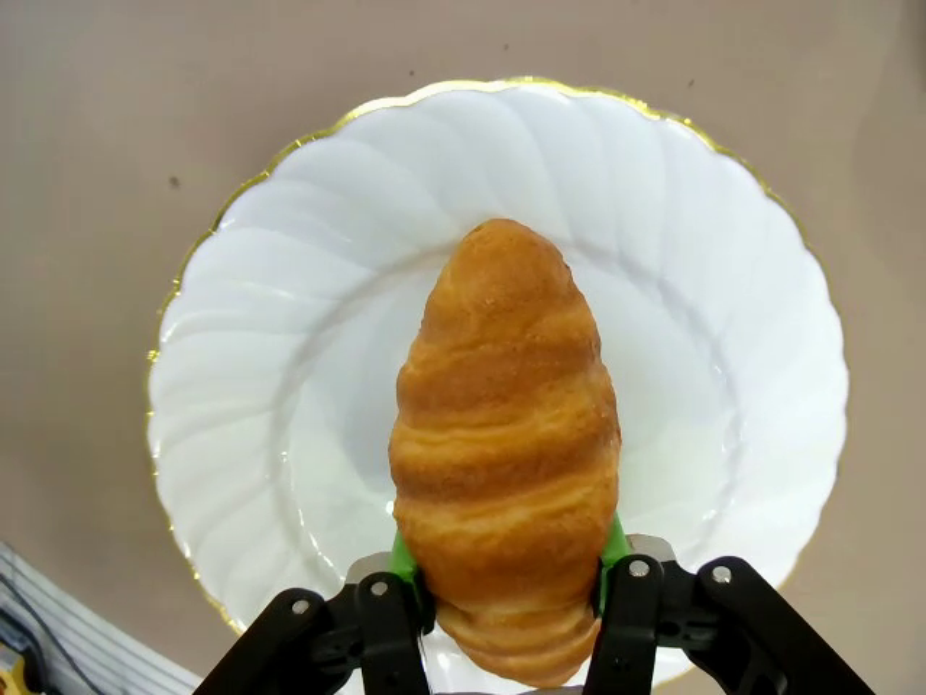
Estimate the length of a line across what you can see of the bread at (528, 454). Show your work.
Physical span ~ 5.2 cm
Endpoints: (392, 437), (617, 465)
Span in the image = sqrt((617 - 392)**2 + (465 - 437)**2) = 227 px
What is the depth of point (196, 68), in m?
0.121
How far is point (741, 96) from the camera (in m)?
0.126
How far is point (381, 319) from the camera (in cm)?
13.6
